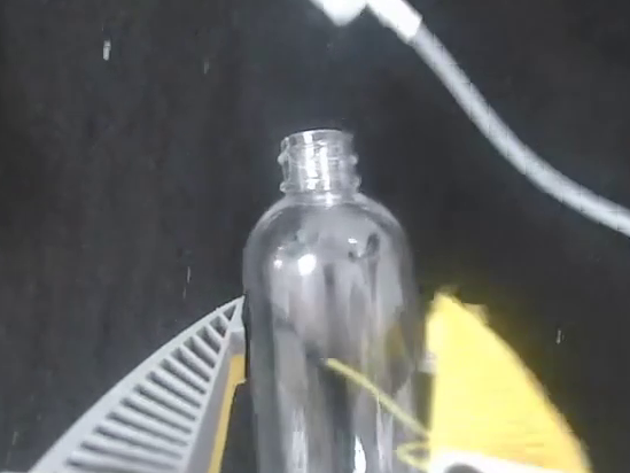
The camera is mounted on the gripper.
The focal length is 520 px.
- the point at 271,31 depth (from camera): 0.152m
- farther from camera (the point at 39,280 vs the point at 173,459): the point at 39,280
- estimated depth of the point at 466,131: 0.157m
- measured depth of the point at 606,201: 0.160m
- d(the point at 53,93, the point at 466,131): 0.118m
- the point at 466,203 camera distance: 0.156m
